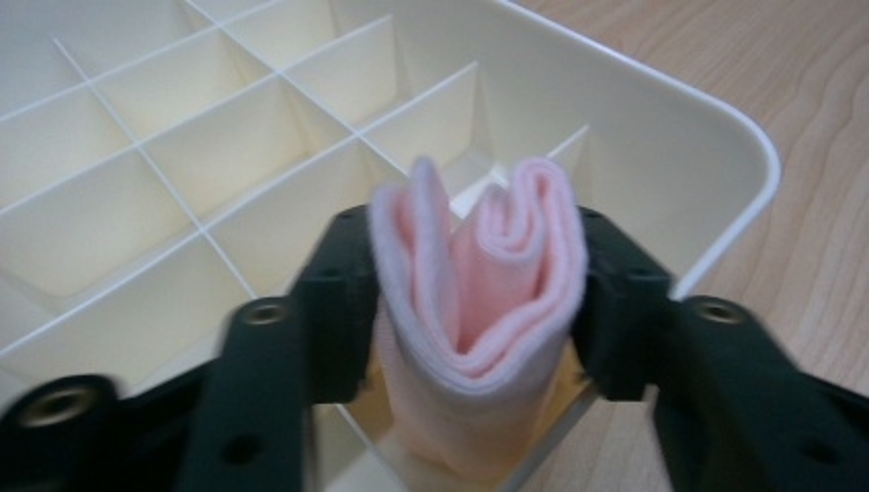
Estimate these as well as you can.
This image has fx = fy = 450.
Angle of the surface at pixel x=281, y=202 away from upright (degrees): 9°
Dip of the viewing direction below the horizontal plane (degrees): 55°
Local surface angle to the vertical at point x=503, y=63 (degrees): 3°
